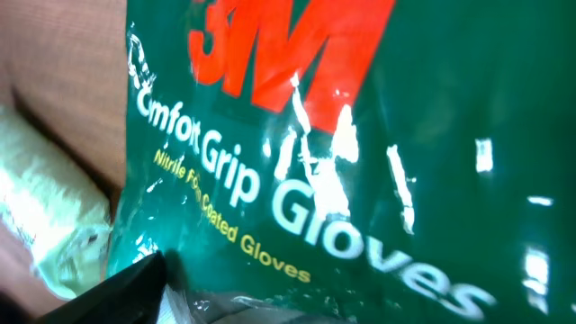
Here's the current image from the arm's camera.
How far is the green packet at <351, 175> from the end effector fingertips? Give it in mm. 46
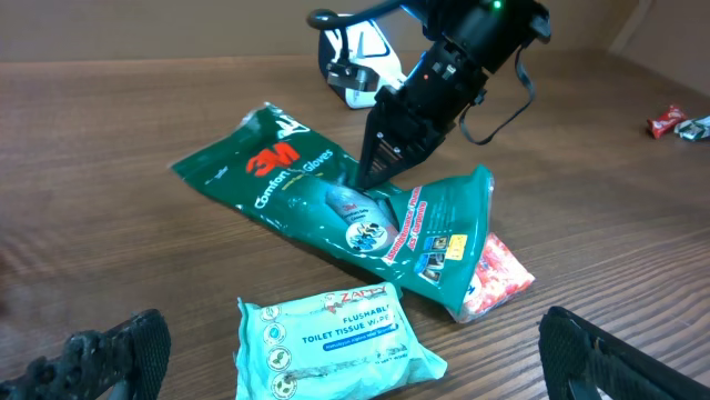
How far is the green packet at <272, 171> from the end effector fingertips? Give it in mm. 280
